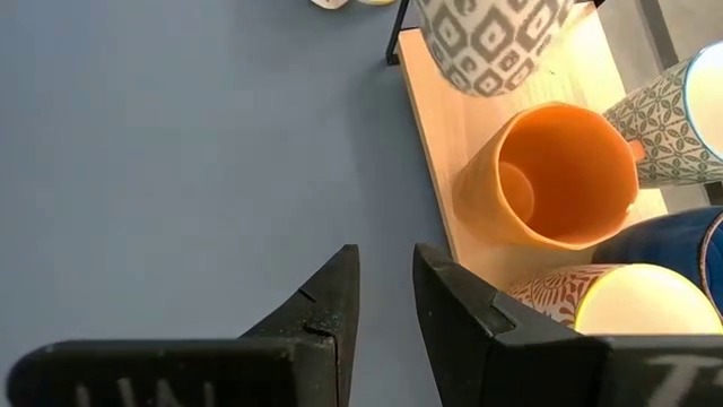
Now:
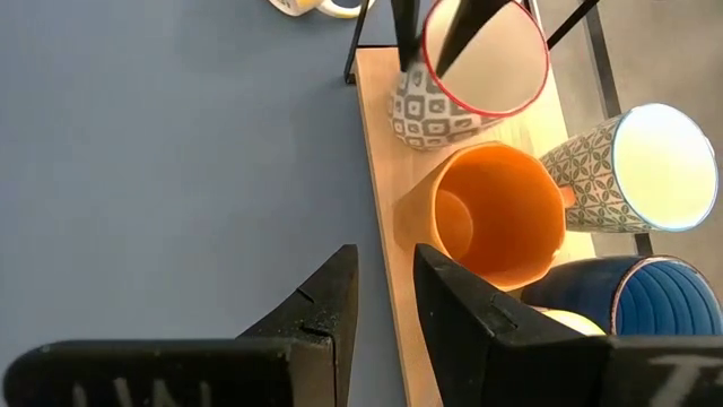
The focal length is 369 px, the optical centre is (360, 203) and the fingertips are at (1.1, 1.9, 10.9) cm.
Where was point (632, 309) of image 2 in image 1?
[719, 262]
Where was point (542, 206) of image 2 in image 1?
[610, 163]
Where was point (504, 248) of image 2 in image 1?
[571, 210]
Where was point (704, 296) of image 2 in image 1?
out of view
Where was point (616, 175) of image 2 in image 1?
[691, 121]
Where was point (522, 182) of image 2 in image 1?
[586, 141]
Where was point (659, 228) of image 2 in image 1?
out of view
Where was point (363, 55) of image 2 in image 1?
[405, 38]
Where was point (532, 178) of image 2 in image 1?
[597, 135]
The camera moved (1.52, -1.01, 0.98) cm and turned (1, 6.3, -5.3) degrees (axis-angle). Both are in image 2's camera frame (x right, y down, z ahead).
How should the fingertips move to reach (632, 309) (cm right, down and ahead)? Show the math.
Match in image 1: (719, 262)
Lens distortion: small
Without the rotation = (719, 262) rotated by (-1, -6.3, 5.3) degrees = (642, 291)
Parallax in y = 291 - 309 = -18 px
Pixels from centre = 291 - 203 = 88 px
Depth = (focal length * move down - pixels from centre * move ahead) / parallax = (369 * (-1.01) - 88 * 0.98) / (-18) = (-372.69 - 86.24) / (-18) = -458.93 / (-18) = 25.5 cm
Right of the camera ≈ 19.0 cm
Down from the camera ≈ 7.4 cm
From the fingertips = (right, down, depth) - fingertips = (19.0, 7.4, 25.5) - (1.1, 1.9, 10.9) = (17.9, 5.5, 14.6) cm
Would the fingertips close on that exact spot? no
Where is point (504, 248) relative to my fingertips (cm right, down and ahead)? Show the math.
Match in image 1: (571, 210)
Lens distortion: small
Without the rotation = (571, 210) rotated by (-1, -6.3, 5.3) degrees = (519, 233)
Parallax in x = 519 - 504 = 15 px
Pixels from centre = 519 - 360 = 159 px
Depth = (focal length * move right - pixels from centre * move ahead) / parallax = (369 * 1.52 - 159 * 0.98) / 15 = (560.88 - 155.82) / 15 = 405.06 / 15 = 27.0 cm
Right of the camera = (x - centre x) * depth / focal length = (504 - 360) * 27.0 / 369 = 10.5 cm
Down from the camera = (y - centre y) * depth / focal length = (248 - 203) * 27.0 / 369 = 3.3 cm
From the fingertips = (right, down, depth) - fingertips = (10.5, 3.3, 27.0) - (1.1, 1.9, 10.9) = (9.4, 1.4, 16.1) cm
Would the fingertips close on that exact spot? no
